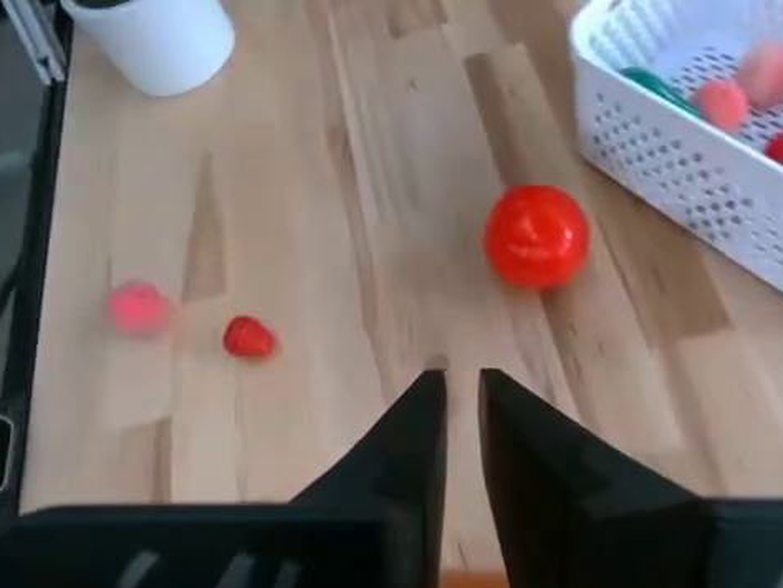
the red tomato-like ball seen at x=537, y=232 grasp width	5.2 centimetres
